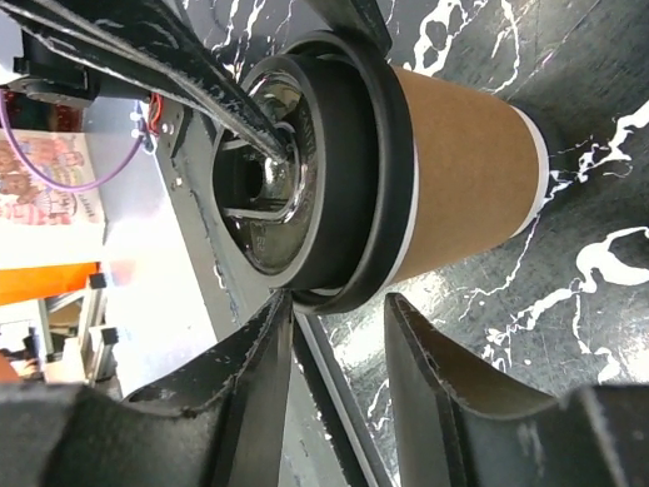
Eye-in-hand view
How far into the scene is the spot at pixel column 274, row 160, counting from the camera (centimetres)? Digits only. 15.3
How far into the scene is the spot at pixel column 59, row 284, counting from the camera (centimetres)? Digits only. 92.0
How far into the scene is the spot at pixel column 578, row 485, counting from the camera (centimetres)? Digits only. 3.3
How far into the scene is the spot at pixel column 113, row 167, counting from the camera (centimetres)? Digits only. 74.9
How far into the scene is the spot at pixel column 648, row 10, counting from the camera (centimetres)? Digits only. 15.4
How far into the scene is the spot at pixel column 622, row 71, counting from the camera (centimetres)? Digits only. 16.3
